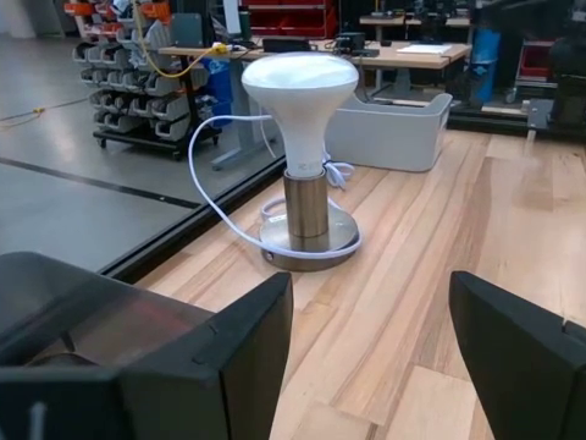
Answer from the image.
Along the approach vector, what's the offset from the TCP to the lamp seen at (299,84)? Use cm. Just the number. 21.3
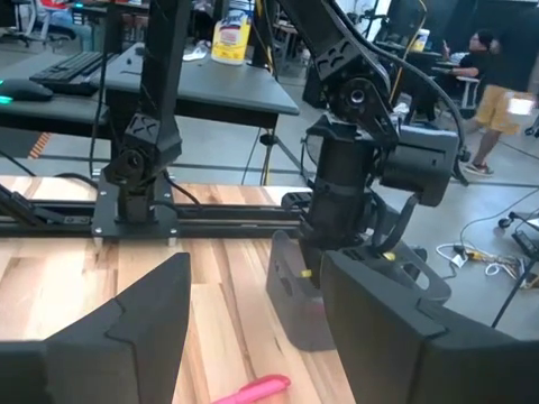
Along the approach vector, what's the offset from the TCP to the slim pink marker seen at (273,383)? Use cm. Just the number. 18.8
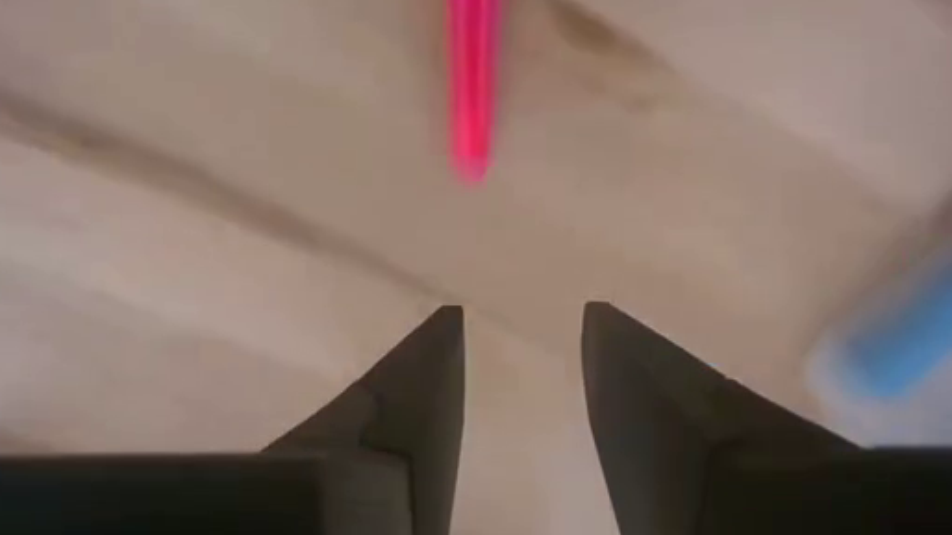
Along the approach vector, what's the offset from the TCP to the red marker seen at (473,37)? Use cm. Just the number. 5.2
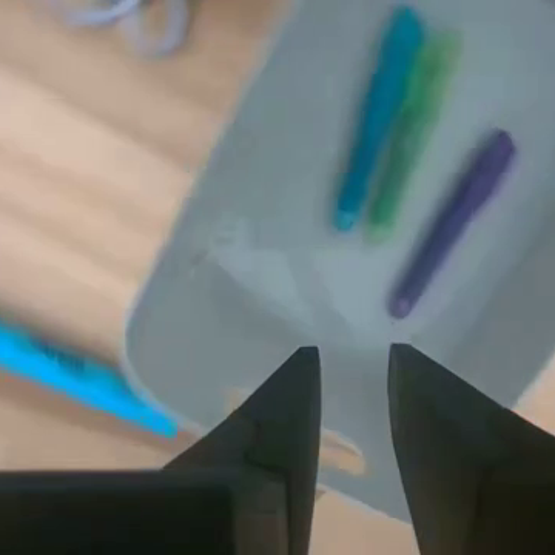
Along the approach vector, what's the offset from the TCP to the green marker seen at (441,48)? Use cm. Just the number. 12.7
